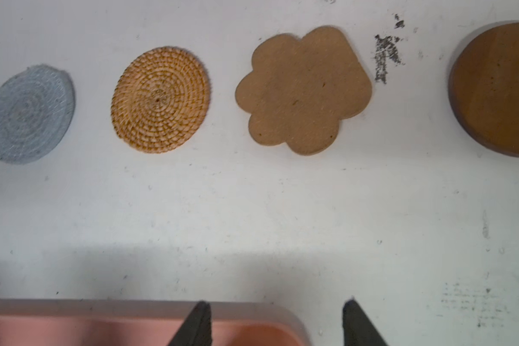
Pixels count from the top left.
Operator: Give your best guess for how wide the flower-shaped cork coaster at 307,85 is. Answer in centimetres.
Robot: 11.6
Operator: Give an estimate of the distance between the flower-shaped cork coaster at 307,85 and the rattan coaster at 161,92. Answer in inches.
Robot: 5.9
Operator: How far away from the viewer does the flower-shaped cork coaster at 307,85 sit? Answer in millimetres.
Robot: 275
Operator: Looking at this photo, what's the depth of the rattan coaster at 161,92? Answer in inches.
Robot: 11.8
